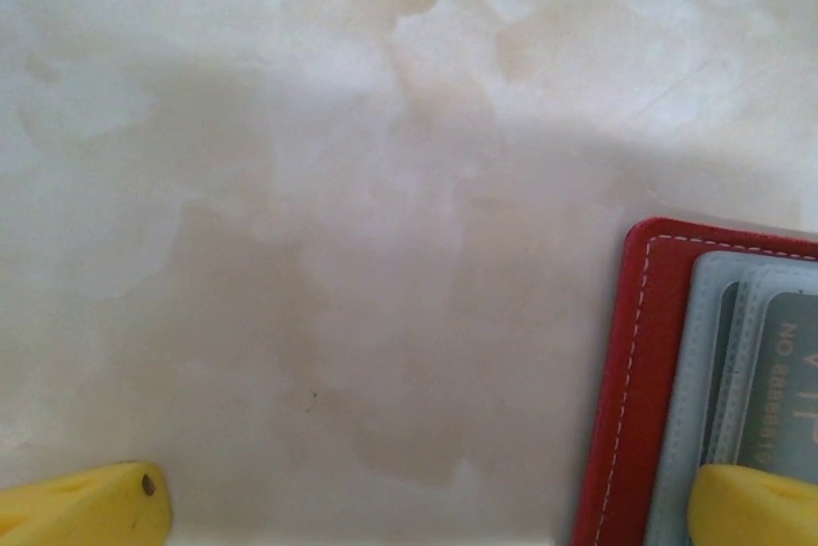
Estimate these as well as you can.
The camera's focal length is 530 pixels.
Looking through the camera, the dark VIP credit card located at column 803, row 417 is about 9.0 centimetres away.
In its own frame, the gripper should go toward the dark VIP credit card located at column 803, row 417 by 6.5 centimetres right and 1.3 centimetres up.
To touch the red card holder located at column 663, row 248, the robot must shift its gripper 4.1 centimetres right, 3.9 centimetres up and 1.7 centimetres forward.
